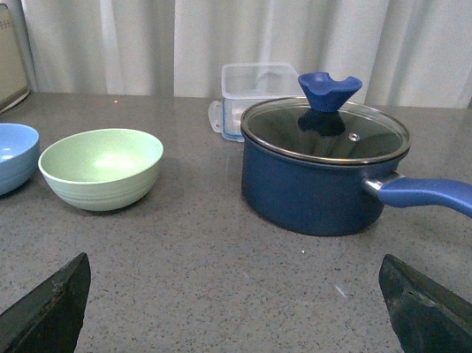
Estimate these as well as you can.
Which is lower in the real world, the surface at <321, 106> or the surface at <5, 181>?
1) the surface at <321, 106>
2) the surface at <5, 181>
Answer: 2
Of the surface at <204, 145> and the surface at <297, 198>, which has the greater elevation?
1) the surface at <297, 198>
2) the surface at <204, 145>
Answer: 1
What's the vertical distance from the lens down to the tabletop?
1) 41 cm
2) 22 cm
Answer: 2
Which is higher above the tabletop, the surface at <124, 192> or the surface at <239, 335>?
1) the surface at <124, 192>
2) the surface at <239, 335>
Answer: 1
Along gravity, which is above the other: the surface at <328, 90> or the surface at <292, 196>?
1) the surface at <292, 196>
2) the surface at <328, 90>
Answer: 2
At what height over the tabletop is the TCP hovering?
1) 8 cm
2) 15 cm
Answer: 2
